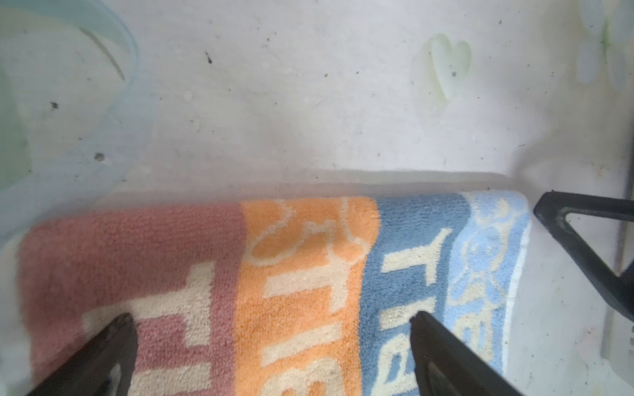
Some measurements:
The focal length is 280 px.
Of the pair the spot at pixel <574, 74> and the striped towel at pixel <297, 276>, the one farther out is the spot at pixel <574, 74>.
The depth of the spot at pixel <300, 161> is 4.9 in.
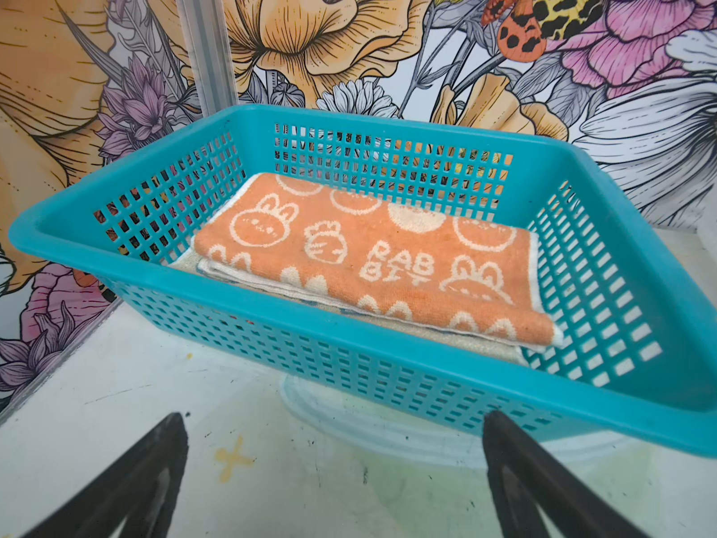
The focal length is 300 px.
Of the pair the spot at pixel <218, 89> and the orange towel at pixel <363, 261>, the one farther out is the spot at pixel <218, 89>.
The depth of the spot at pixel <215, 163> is 11.6 in.
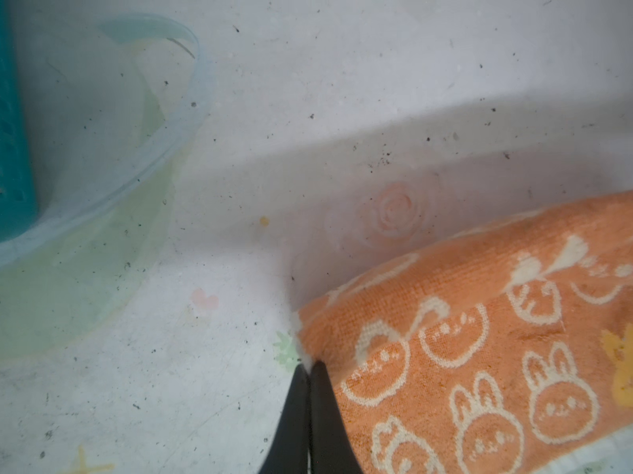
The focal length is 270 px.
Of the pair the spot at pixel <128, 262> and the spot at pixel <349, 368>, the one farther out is the spot at pixel <128, 262>.
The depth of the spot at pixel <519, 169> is 7.4 in.
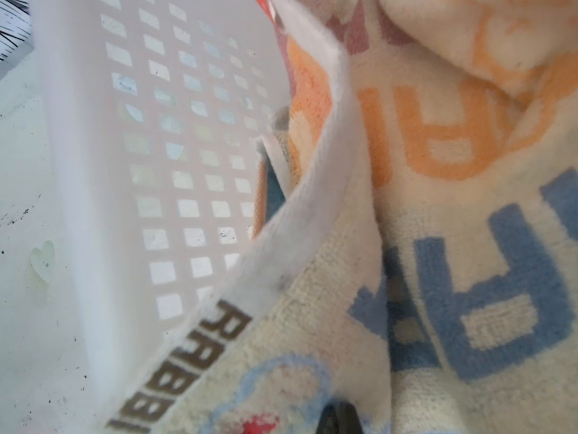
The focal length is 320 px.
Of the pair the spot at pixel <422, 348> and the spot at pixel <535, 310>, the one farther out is the spot at pixel <422, 348>.
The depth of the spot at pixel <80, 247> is 3.9 in.
